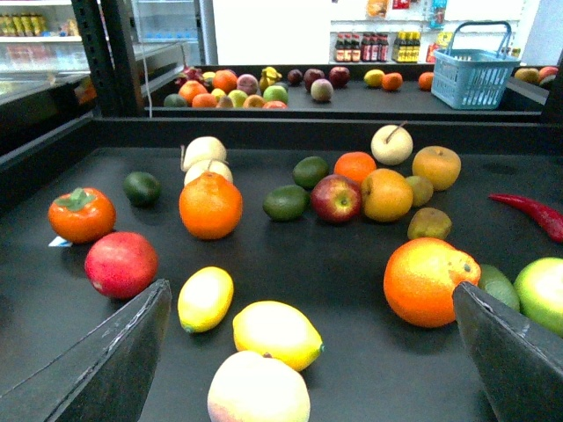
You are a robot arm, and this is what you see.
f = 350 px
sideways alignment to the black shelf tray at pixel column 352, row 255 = Right by 10 centimeters
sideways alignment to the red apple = Left by 20 centimeters
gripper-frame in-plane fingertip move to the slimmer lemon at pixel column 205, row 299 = Left by 9 centimeters, down by 21 centimeters
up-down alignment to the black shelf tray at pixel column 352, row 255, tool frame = Down by 25 centimeters
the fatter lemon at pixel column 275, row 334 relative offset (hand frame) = Left by 1 centimeter, down by 20 centimeters, forward by 16 centimeters
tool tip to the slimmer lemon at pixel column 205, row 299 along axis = 21 centimeters
